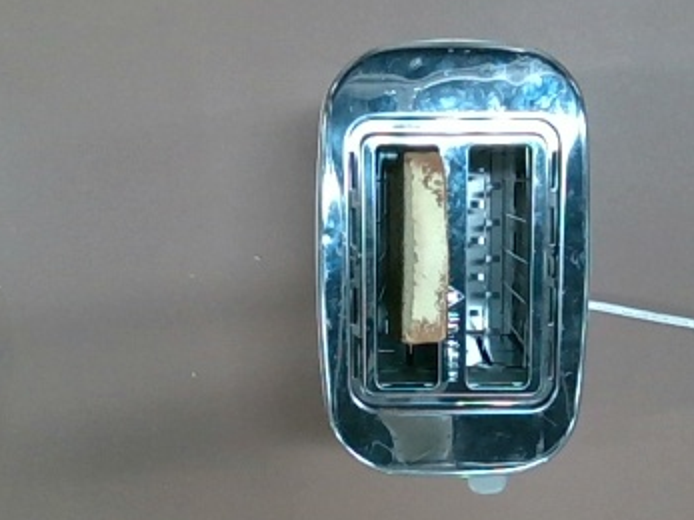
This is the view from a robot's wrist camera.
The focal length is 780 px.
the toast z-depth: 42.1 cm
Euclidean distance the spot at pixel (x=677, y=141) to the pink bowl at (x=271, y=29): no pink bowl visible
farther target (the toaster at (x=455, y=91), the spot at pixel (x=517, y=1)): the spot at pixel (x=517, y=1)
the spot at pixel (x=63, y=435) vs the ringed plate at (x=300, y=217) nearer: not in the image
